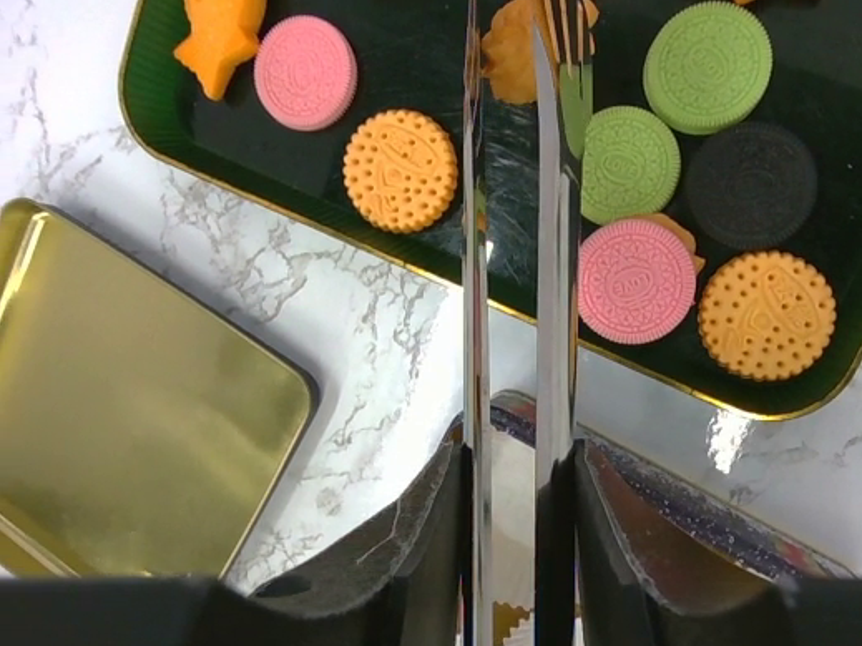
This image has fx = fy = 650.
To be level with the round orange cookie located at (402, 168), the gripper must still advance 148 millimeters.
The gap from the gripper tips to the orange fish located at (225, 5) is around 237 millimeters.
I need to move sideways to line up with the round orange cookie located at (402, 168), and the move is 46 millimeters left.
